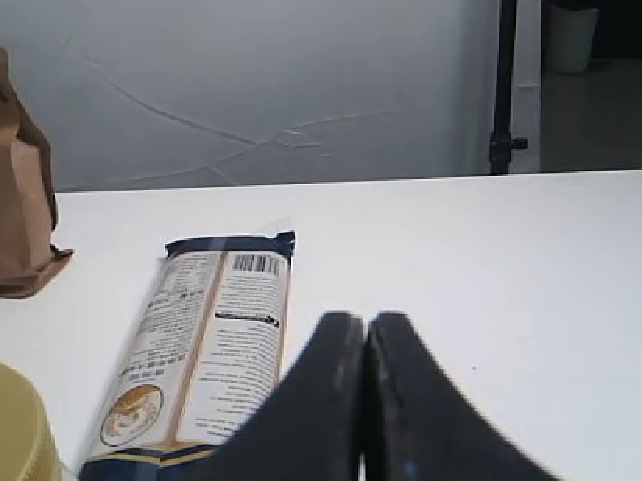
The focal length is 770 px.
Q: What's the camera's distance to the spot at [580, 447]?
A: about 39.7 centimeters
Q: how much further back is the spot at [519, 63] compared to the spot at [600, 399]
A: about 51.9 centimeters
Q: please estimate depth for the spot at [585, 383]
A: about 44.0 centimeters
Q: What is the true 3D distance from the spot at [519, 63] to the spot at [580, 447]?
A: about 65.1 centimeters
